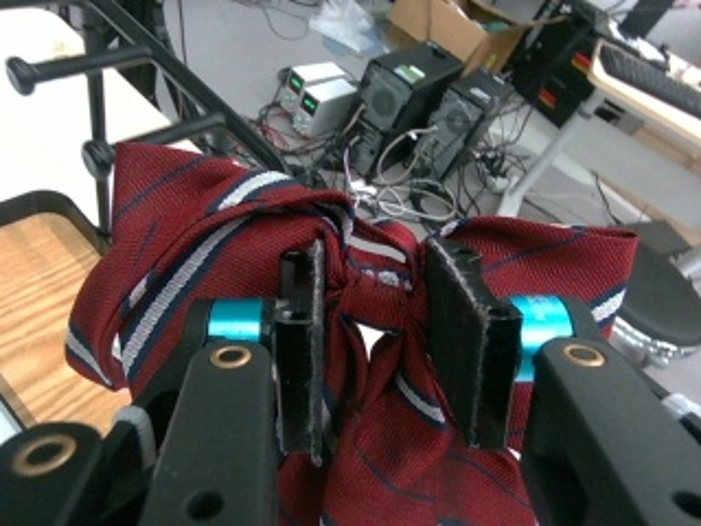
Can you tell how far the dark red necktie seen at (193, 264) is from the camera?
From the lens, the dark red necktie seen at (193, 264) is about 10.2 cm away.
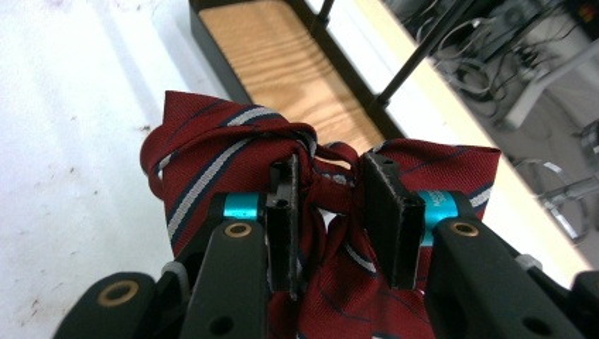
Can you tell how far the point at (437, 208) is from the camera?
From the lens, the point at (437, 208) is about 7.6 cm away.
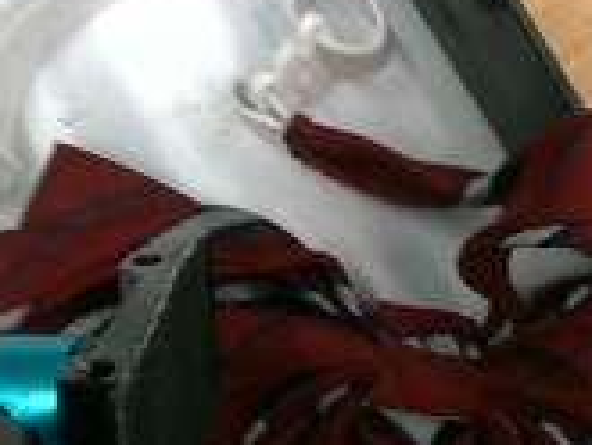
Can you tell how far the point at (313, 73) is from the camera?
From the lens, the point at (313, 73) is about 13.0 cm away.
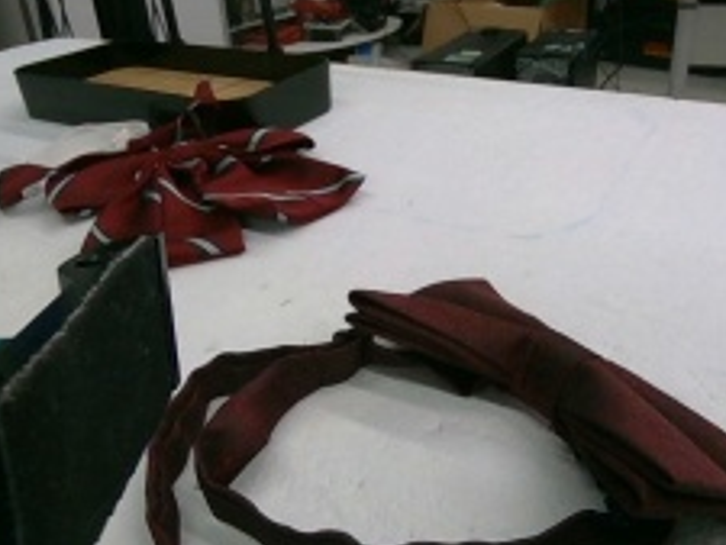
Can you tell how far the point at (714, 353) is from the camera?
From the lens, the point at (714, 353) is about 20.4 cm away.
